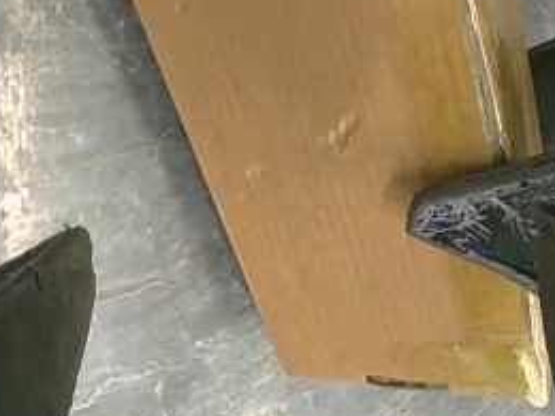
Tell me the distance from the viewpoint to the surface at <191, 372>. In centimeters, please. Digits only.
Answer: 30.8
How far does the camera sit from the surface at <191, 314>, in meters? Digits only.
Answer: 0.300
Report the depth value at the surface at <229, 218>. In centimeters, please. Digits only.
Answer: 26.4
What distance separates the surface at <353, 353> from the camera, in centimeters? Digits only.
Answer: 27.8
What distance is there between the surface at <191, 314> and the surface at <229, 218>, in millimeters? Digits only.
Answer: 52
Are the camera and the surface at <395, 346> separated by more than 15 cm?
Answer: Yes.
